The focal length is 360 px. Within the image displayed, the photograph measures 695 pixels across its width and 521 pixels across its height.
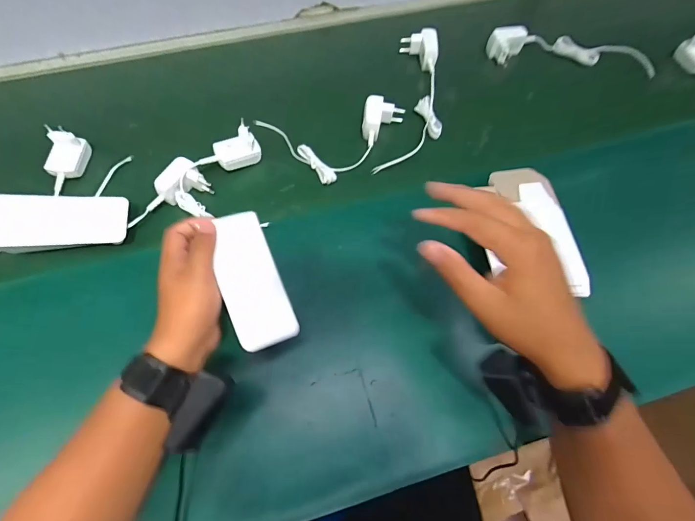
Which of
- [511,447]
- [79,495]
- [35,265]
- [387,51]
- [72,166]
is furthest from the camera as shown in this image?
[387,51]

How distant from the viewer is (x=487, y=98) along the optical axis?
61.8cm

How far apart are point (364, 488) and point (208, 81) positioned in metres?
0.693

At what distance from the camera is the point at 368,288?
438mm

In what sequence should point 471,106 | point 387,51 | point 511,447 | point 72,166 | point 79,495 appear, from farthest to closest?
point 387,51 > point 471,106 > point 72,166 > point 511,447 > point 79,495

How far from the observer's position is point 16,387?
0.404m

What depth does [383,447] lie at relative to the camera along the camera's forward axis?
379 millimetres

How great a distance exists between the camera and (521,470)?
2.845 feet

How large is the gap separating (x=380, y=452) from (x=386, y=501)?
0.374 ft

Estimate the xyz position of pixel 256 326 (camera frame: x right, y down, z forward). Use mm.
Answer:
(-91, 66, 360)

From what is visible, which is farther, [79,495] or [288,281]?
[288,281]

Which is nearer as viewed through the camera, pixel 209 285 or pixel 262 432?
pixel 209 285

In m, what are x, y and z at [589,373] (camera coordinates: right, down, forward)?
(0.174, 0.081, 0.257)

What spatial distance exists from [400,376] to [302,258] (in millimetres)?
186

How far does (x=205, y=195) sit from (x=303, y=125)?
12.16 inches

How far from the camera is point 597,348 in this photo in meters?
0.264

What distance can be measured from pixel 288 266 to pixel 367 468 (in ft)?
0.793

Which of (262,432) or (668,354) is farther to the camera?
(668,354)

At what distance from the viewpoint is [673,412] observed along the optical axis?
2.541 ft

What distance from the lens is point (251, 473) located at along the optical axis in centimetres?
37.8

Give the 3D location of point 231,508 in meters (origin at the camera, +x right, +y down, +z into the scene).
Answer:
(-0.117, 0.251, 0.362)

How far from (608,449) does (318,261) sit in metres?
0.329

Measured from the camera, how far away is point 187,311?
0.328 metres
